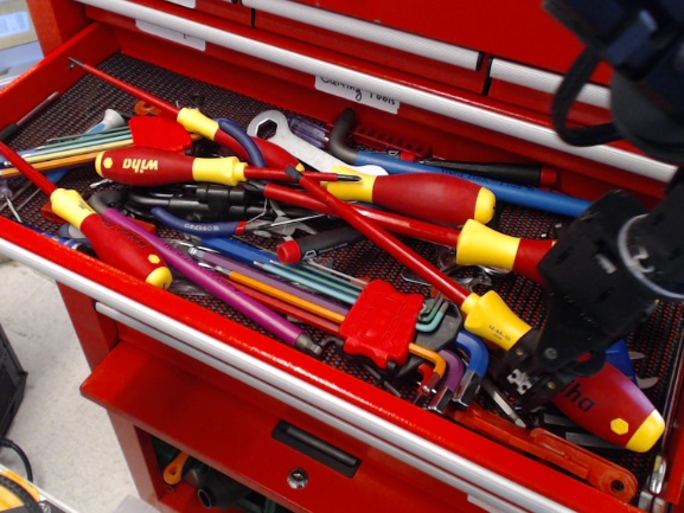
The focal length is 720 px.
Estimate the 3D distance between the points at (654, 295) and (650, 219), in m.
0.032
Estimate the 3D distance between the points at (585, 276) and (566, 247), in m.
0.016
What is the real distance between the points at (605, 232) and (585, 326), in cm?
4.8
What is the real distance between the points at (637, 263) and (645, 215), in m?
0.028
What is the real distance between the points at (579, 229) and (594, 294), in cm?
3.2
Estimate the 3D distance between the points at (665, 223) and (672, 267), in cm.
1.7
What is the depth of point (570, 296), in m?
0.331
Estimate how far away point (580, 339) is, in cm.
31.9
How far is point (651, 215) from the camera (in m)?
0.293
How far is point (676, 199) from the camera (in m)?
0.280
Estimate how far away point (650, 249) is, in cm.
29.4
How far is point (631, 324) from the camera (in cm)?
33.1
